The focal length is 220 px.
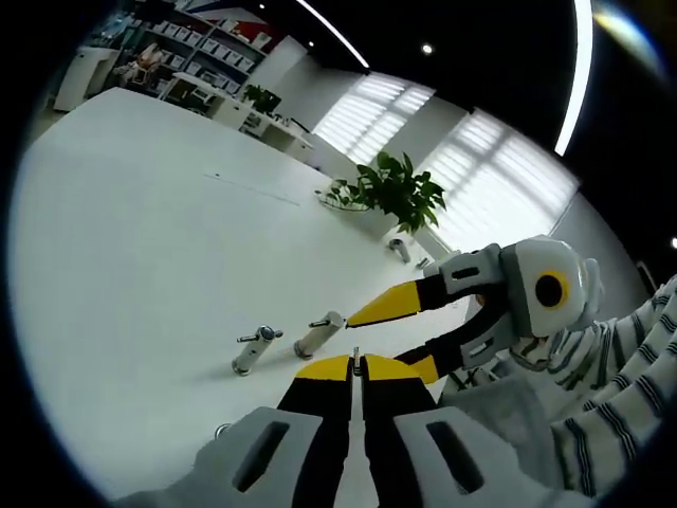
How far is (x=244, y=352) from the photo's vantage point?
0.152 metres

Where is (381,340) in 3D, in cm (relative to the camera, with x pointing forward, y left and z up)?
(36.4, -4.9, -13.9)

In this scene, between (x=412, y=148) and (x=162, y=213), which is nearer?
(x=162, y=213)

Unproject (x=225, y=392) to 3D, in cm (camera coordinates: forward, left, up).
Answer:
(13.8, 10.4, -10.9)

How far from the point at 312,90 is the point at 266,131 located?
1728 mm

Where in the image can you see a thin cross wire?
(251, 339)

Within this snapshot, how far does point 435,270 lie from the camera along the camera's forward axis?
0.154 meters

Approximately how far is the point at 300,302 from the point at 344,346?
8.6 cm

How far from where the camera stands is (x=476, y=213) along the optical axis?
2169 mm

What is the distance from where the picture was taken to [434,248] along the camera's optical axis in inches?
92.70

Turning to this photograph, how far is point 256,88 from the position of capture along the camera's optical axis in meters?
2.282

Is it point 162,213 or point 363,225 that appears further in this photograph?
point 363,225

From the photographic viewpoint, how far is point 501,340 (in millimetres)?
138

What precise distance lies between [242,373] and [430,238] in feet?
8.028

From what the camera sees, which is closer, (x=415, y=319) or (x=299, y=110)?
(x=415, y=319)

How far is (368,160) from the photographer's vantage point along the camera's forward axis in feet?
9.914

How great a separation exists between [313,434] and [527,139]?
317.1 centimetres

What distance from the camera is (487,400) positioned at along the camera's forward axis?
10.27 inches
